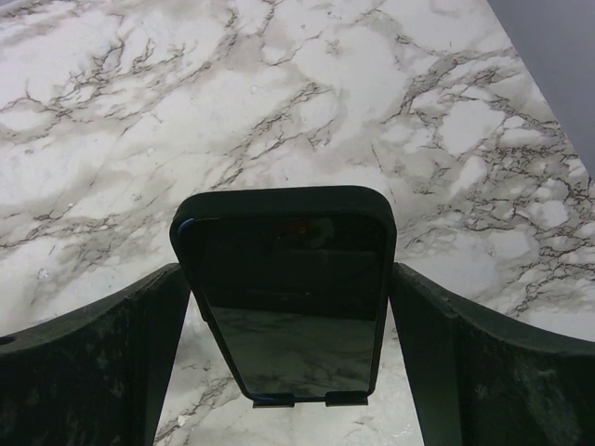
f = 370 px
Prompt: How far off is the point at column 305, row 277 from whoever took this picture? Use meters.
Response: 0.131 m

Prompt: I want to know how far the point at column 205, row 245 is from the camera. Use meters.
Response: 0.122 m

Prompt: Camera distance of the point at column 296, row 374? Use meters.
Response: 0.187 m

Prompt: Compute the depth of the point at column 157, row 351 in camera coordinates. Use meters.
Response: 0.117 m

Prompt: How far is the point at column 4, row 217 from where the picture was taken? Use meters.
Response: 0.302 m

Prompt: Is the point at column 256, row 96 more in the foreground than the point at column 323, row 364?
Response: No

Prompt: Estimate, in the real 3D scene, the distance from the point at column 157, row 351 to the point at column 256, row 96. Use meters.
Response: 0.248 m

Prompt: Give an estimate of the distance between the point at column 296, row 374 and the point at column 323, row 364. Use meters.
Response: 0.018 m

